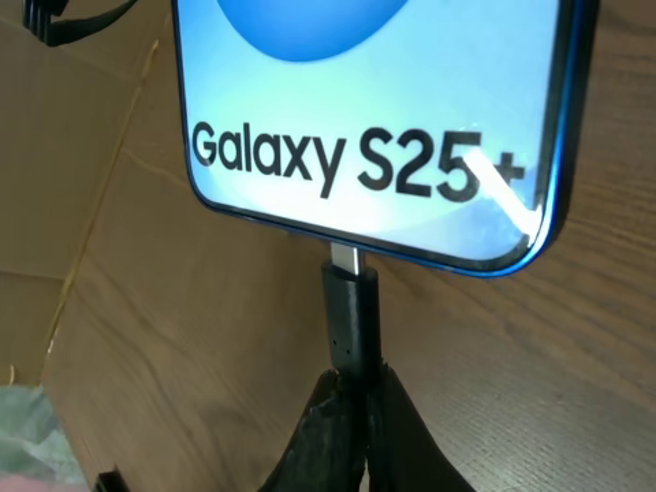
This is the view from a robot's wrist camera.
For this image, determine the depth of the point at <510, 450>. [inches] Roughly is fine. Roughly 11 in
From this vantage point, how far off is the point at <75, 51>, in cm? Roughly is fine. Roughly 73 cm
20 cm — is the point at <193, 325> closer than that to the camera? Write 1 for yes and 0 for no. 0
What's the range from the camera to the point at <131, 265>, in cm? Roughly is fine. Roughly 68 cm
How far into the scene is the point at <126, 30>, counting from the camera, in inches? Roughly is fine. Roughly 30 in
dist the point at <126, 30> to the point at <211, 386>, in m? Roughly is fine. Roughly 0.62 m
